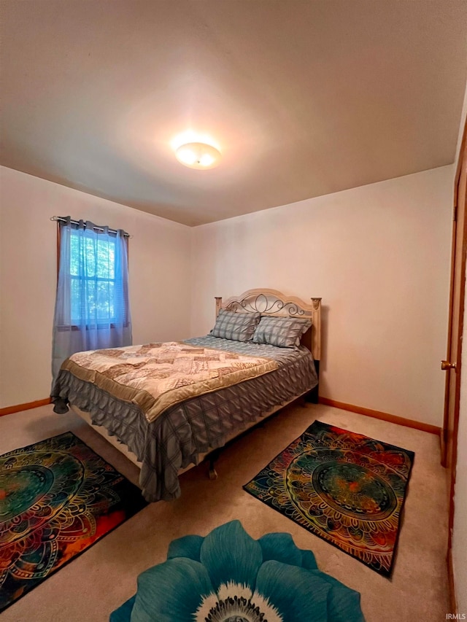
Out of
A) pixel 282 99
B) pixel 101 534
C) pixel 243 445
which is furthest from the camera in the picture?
pixel 243 445

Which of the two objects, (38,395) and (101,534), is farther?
(38,395)

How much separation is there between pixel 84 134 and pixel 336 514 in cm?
320

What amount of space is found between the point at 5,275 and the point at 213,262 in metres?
2.67

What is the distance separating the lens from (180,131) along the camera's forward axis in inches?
75.9

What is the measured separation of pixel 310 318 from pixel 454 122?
203cm

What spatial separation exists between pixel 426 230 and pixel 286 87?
1887 mm

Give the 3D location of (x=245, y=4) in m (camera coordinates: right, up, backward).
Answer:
(0.05, 1.36, -1.11)

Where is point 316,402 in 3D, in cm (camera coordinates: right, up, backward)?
(102, -113, -309)

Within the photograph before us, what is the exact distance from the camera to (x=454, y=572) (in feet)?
3.34

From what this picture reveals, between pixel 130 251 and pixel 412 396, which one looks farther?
pixel 130 251

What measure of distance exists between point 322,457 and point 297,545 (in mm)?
824

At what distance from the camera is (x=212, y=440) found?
1571 millimetres

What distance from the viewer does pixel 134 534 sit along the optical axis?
52.2 inches

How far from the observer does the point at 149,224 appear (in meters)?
3.91

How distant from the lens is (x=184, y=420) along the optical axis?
144 centimetres

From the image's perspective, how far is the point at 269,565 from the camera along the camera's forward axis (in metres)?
1.16

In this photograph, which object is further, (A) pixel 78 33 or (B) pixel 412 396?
(B) pixel 412 396

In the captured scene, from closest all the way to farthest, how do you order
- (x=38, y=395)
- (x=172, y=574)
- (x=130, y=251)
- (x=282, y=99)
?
(x=172, y=574)
(x=282, y=99)
(x=38, y=395)
(x=130, y=251)

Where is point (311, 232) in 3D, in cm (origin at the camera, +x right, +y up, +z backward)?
(100, 99, -318)

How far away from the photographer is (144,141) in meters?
2.05

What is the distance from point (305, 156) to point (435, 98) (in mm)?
935

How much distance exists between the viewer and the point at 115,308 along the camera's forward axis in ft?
11.2
